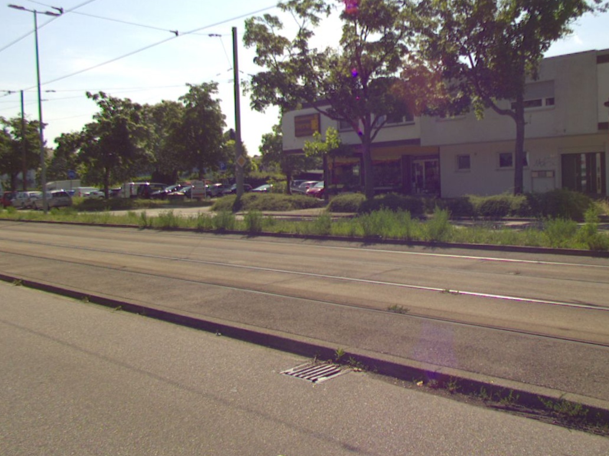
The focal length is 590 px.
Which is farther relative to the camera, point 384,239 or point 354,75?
point 354,75

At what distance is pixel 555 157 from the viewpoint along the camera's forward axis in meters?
29.4

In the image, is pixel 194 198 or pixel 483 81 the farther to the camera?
pixel 194 198

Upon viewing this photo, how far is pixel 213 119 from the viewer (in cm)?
4792

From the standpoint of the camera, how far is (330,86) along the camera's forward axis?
2647 cm

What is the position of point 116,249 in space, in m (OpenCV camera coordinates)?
(-4.72, 0.51, 15.53)

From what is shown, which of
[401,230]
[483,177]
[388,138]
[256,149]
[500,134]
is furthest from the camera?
[256,149]

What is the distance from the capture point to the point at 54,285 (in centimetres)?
1014

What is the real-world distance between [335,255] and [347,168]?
3102 cm

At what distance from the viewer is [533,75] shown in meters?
25.6

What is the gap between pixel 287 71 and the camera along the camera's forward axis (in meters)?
25.7

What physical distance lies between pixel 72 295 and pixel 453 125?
25.9 metres

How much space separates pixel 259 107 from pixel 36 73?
38.0ft

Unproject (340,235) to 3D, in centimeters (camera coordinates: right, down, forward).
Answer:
(92, 17, 1462)

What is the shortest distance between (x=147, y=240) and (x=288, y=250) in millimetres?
6018

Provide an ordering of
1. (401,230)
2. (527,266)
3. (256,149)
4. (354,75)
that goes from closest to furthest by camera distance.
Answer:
(527,266)
(401,230)
(354,75)
(256,149)

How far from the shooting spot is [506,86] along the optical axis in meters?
21.5

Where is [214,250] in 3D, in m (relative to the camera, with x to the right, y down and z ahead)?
(-2.09, 0.51, 14.26)

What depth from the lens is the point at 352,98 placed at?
26.3 meters

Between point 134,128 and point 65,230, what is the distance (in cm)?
2291

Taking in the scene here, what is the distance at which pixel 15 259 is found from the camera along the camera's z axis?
47.1 ft

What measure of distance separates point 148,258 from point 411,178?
26.0 metres

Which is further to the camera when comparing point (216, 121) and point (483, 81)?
point (216, 121)
